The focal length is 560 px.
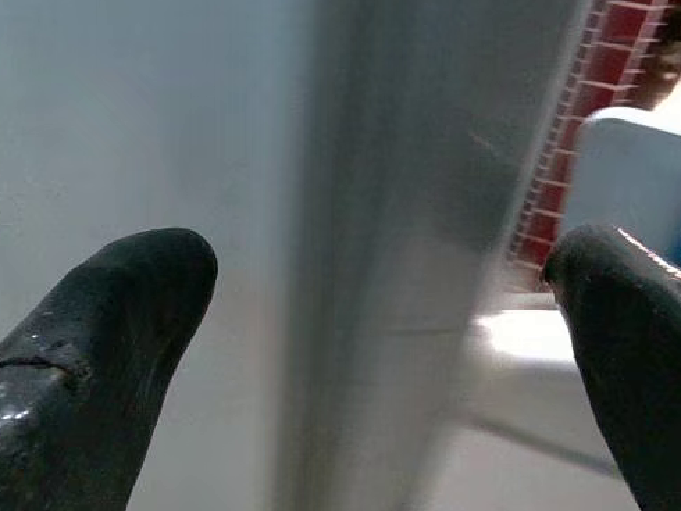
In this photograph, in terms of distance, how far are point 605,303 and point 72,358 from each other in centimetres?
7.1

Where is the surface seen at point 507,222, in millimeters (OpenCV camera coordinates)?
(31, -6, 105)

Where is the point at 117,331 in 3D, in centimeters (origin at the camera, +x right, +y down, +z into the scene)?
(-2.7, 0.9, 6.7)

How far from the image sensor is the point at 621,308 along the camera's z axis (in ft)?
0.256

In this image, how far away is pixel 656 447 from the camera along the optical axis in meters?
0.072

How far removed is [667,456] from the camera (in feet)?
0.230

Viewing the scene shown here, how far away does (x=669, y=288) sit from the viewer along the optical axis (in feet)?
0.236

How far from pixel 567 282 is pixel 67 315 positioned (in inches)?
3.07

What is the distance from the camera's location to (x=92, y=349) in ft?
0.204

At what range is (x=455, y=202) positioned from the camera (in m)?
0.096

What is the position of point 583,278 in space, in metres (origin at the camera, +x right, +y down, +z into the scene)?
(0.039, 0.004, 0.091)

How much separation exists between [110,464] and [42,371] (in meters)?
0.019

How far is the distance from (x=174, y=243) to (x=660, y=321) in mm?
67

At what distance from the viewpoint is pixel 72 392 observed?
0.062m

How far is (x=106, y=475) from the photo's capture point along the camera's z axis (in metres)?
0.068

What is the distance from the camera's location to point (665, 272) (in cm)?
7.6

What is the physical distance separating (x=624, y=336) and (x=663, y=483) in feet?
0.060

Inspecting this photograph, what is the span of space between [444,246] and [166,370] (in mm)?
52
